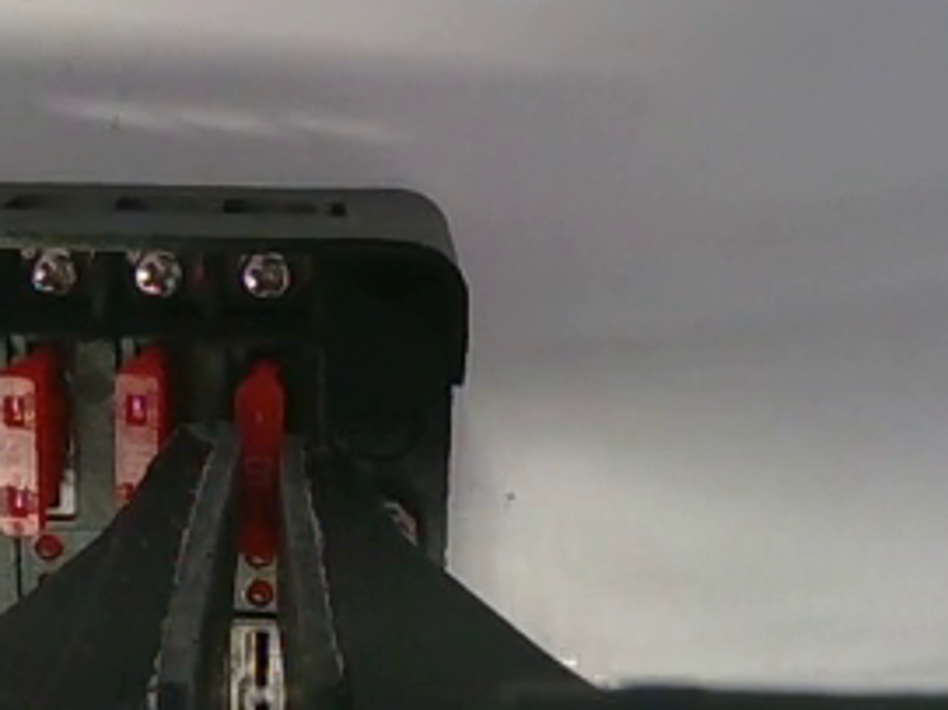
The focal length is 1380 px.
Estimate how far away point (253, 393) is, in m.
0.153
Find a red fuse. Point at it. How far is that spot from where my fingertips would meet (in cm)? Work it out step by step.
Where the fingertips would meet: pixel (230, 459), depth ~ 14.9 cm
Red fuse: pixel (29, 389), depth ~ 15.4 cm
Ahead = object depth - fingertip depth = 15.4 - 14.9 = 0.5 cm
Right of the fingertips ~ -2.3 cm
Down from the fingertips ~ -0.7 cm
Distance = sqrt(ahead**2 + right**2 + down**2) = sqrt(0.5**2 + (-2.3)**2 + (-0.7)**2) = 2.5 cm
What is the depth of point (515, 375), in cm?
17.8
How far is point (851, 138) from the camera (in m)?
0.167
